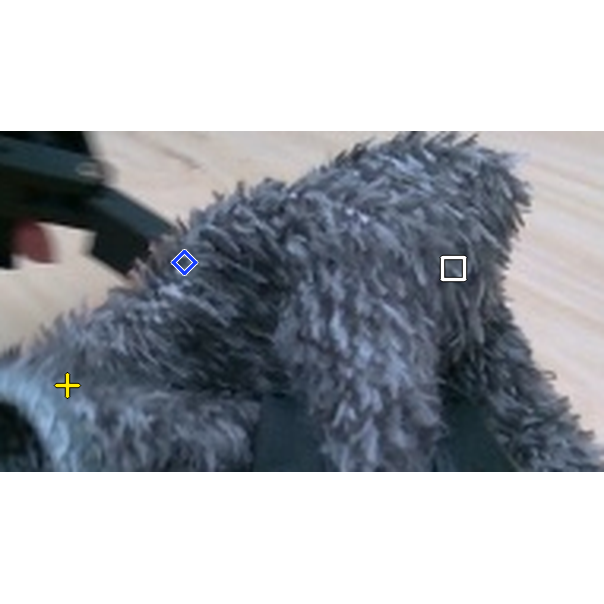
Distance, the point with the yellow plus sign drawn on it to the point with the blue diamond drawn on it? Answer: Approx. 2.3 centimetres
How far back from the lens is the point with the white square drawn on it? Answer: Approx. 9.2 centimetres
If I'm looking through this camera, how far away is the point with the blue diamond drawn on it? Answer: Approx. 9.7 centimetres
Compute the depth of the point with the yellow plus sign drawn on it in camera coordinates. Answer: Approx. 9.0 centimetres
